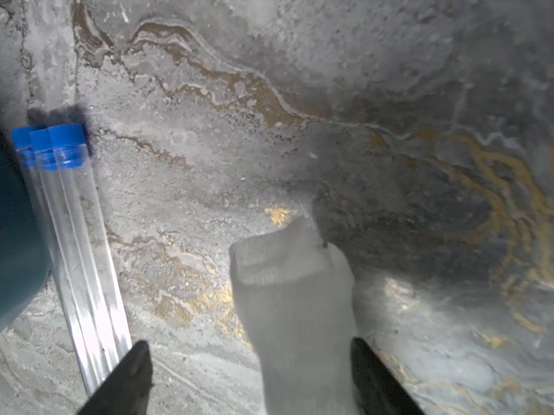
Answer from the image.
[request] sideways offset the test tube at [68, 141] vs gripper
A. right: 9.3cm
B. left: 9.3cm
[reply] B
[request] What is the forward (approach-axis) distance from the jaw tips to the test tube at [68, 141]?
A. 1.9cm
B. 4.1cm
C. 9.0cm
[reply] C
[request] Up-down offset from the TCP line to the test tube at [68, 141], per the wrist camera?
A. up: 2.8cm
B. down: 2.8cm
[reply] A
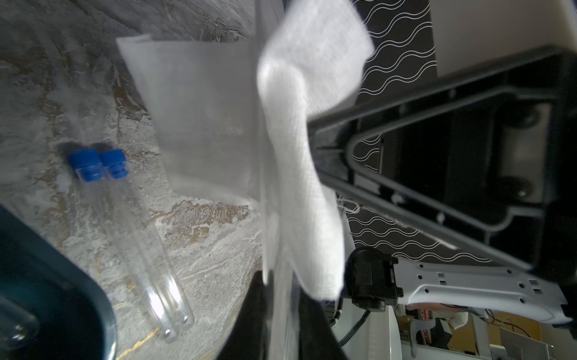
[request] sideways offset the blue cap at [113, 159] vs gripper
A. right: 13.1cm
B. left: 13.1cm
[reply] B
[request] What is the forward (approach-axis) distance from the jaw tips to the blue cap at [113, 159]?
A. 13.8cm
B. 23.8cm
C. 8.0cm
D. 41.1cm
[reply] C
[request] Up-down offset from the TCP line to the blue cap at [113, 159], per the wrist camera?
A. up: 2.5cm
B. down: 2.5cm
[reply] A
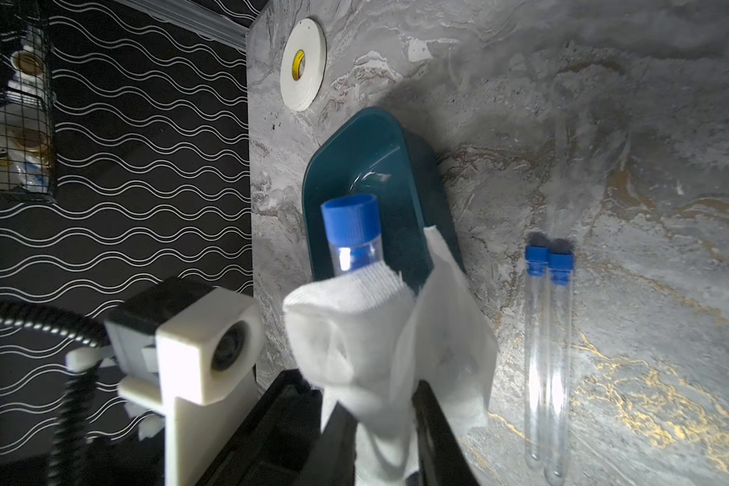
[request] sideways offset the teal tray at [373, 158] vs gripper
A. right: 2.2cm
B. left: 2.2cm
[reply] B
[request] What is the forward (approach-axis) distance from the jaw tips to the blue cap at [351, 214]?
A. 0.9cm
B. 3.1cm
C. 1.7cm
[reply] B
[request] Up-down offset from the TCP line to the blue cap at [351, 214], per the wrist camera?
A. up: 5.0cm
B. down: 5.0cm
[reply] A
